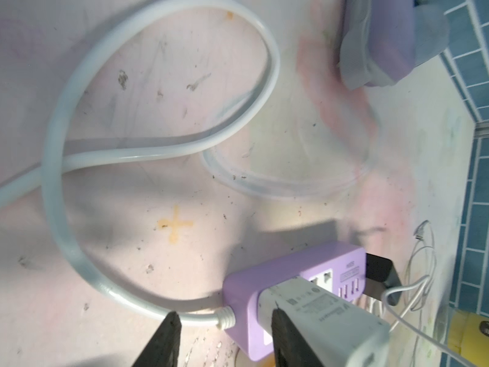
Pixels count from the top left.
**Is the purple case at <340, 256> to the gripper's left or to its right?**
right

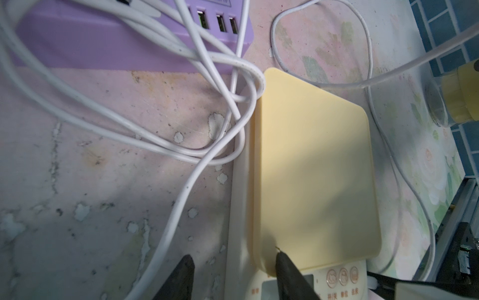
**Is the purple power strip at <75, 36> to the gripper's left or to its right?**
left

